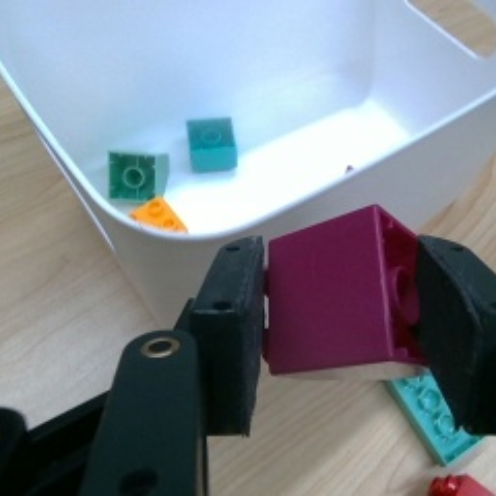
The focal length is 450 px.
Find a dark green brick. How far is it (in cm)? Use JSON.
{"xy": [135, 174], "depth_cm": 29.0}
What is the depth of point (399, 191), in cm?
20.3
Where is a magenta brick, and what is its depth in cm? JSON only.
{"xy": [344, 290], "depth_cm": 9.6}
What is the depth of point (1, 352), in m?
0.248
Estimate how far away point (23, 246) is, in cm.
28.0
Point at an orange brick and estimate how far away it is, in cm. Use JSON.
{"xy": [158, 215], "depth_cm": 27.5}
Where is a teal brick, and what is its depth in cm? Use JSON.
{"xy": [211, 143], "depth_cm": 30.7}
